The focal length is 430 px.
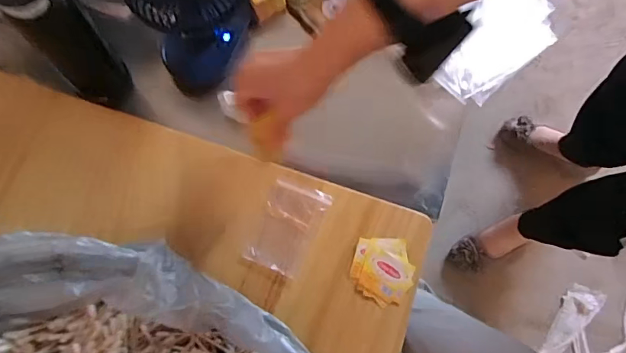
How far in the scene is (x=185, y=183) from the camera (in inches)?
19.19

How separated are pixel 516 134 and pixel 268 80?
2.597ft

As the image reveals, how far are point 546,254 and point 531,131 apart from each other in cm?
27.7

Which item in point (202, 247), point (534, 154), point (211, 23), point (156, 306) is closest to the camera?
point (156, 306)

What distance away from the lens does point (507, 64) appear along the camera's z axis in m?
0.577

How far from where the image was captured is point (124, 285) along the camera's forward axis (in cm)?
36.5

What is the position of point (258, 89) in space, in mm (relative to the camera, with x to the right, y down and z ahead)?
(-50, -80, 396)

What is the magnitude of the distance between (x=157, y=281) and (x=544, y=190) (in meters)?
0.924

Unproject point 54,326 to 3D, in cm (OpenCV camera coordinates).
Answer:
(-22.5, 13.0, 37.7)

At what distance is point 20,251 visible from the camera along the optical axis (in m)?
0.376

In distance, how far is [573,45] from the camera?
1122mm

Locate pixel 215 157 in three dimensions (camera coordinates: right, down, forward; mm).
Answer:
(-110, -21, 492)

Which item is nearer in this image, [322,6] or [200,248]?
[200,248]

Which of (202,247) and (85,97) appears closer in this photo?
(202,247)

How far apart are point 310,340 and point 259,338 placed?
0.275ft

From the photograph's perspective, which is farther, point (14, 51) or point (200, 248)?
point (14, 51)

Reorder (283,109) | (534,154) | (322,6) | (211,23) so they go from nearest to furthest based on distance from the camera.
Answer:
(283,109), (211,23), (322,6), (534,154)

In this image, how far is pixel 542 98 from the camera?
42.69 inches

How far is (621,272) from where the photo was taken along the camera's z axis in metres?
0.912

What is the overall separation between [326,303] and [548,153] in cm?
77.1

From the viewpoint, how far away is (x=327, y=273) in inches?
18.10

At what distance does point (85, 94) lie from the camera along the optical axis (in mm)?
520

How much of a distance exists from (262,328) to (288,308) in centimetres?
6.2
